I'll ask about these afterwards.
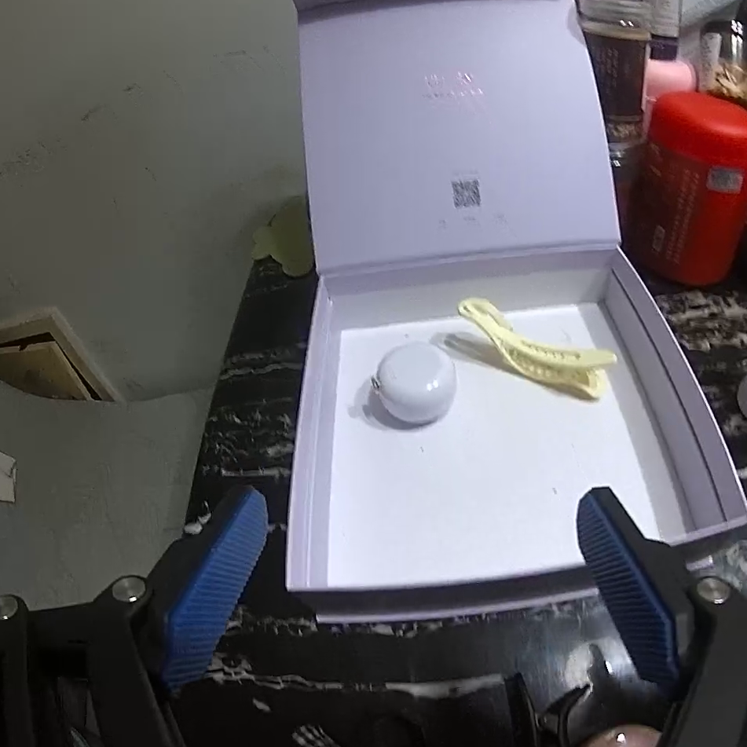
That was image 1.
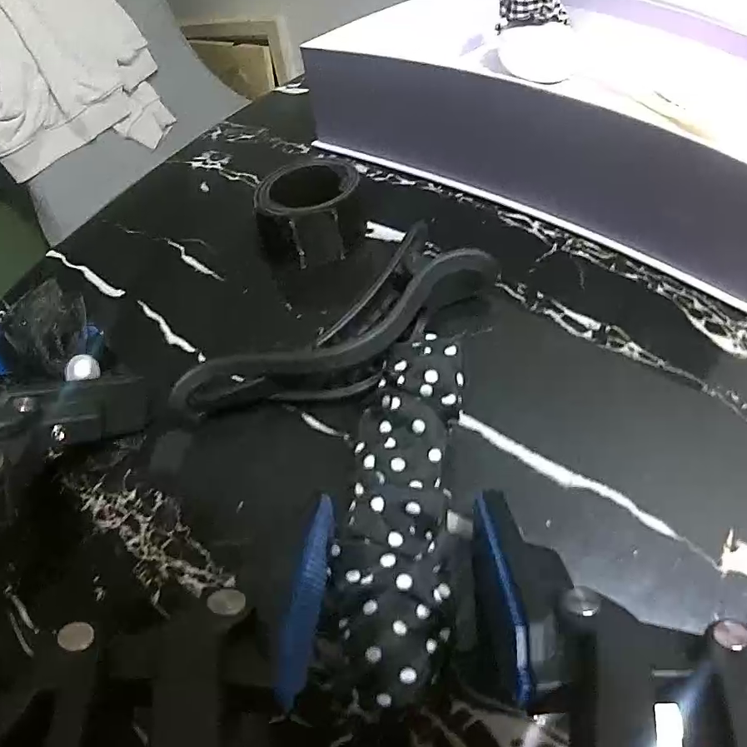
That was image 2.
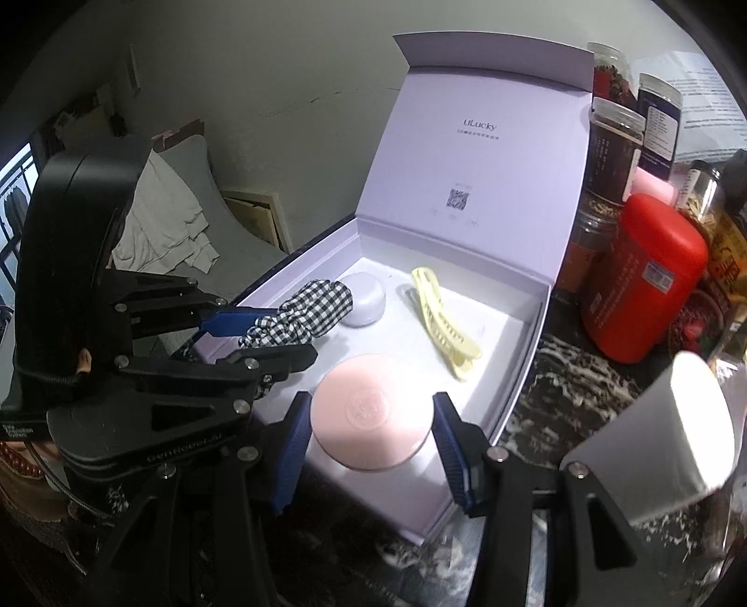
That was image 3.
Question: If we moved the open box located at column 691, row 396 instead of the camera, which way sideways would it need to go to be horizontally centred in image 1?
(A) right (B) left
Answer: B

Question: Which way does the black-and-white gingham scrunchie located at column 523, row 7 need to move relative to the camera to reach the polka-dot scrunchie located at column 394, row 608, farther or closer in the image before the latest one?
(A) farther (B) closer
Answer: B

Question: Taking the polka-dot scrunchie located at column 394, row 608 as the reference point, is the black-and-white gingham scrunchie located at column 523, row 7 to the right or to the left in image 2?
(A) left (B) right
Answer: B

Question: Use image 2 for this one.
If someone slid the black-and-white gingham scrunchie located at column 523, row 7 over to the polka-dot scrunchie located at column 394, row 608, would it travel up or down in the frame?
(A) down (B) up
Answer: A

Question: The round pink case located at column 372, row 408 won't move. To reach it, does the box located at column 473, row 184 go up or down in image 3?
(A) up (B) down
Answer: B

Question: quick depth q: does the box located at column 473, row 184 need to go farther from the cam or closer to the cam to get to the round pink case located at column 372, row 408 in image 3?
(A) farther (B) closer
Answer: B

